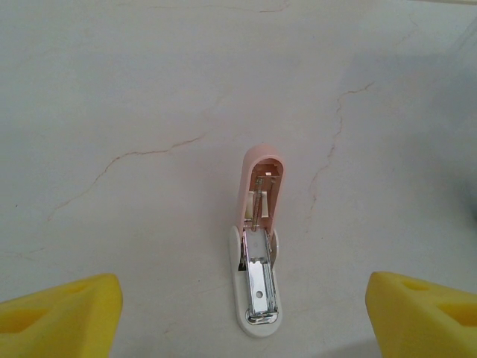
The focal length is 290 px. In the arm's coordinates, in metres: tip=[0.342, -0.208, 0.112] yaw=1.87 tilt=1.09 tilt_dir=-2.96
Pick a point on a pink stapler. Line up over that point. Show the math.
Pink stapler: at (254, 239)
Going straight down, the gripper lands at: (208, 334)
Gap right in the picture: about 0.023 m
Gap up in the picture: about 0.051 m
Picture right, in the arm's axes = (cos(yaw), sin(yaw)) = (cos(1.87), sin(1.87)) = (-0.295, 0.956)
Picture up, in the arm's axes = (-sin(yaw), cos(yaw)) = (-0.956, -0.295)
Move = gap right * picture right + gap up * picture up = 0.023 * (-0.295, 0.956) + 0.051 * (-0.956, -0.295) = (-0.056, 0.007) m
Goal = tip + move = (0.342, -0.208) + (-0.056, 0.007) = (0.286, -0.201) m
Distance to move = sqrt((-0.056)^2 + 0.007^2) = 0.056 m
Already lined up (within 0.02 m)? 0.056 >= 0.02, so no
